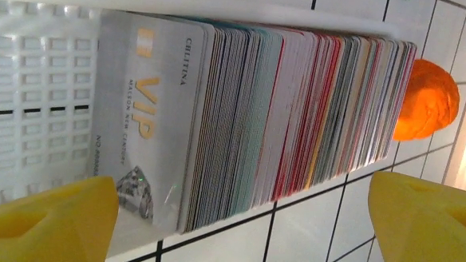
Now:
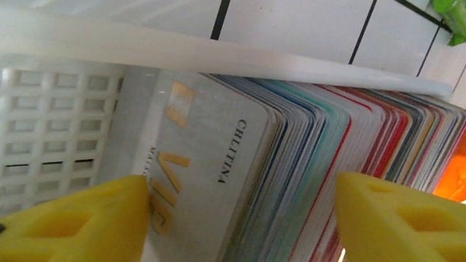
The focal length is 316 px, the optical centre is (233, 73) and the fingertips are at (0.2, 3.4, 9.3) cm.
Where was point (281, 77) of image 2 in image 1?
[231, 18]
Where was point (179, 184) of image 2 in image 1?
[155, 97]
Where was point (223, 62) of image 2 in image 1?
[178, 4]
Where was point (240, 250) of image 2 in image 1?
[212, 130]
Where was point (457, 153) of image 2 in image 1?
[420, 85]
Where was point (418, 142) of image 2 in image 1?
[361, 65]
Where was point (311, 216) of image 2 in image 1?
[270, 114]
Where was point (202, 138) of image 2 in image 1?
[164, 60]
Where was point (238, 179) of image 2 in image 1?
[194, 77]
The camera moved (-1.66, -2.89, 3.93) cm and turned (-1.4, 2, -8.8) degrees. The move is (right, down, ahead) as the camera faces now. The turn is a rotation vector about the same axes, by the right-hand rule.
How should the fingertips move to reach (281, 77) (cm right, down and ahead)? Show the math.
In image 1: (231, 18)
Lens distortion: small
With the camera's turn undone = (231, 18) rotated by (1.4, -2, 8.8) degrees = (229, 10)
Shift in y = 10 - 77 = -67 px
Pixels from centre = 10 - 73 = -63 px
Depth = (focal length * move down - pixels from centre * move ahead) / shift = (316 * (-2.89) - (-63) * 3.93) / (-67) = (-913.24 - (-247.59)) / (-67) = -665.65 / (-67) = 9.9 cm
Right of the camera = (x - centre x) * depth / focal length = (281 - 233) * 9.9 / 316 = 1.5 cm
Down from the camera = (y - centre y) * depth / focal length = (77 - 73) * 9.9 / 316 = 0.1 cm
From the fingertips = (right, down, depth) - fingertips = (1.5, 0.1, 9.9) - (0.2, 3.4, 9.3) = (1.3, -3.3, 0.6) cm
Would the fingertips close on that exact spot? no
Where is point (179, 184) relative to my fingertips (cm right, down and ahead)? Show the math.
In image 1: (155, 97)
Lens distortion: small
With the camera's turn undone = (155, 97) rotated by (1.4, -2, 8.8) degrees = (141, 76)
Shift in y = 76 - 184 = -108 px
Pixels from centre = 76 - 73 = 3 px
Depth = (focal length * move down - pixels from centre * move ahead) / shift = (316 * (-2.89) - 3 * 3.93) / (-108) = (-913.24 - 11.79) / (-108) = -925.03 / (-108) = 8.6 cm
Right of the camera = (x - centre x) * depth / focal length = (179 - 233) * 8.6 / 316 = -1.5 cm
Down from the camera = (y - centre y) * depth / focal length = (184 - 73) * 8.6 / 316 = 3.0 cm
From the fingertips = (right, down, depth) - fingertips = (-1.5, 3.0, 8.6) - (0.2, 3.4, 9.3) = (-1.7, -0.4, -0.7) cm
Would the fingertips close on that exact spot? yes
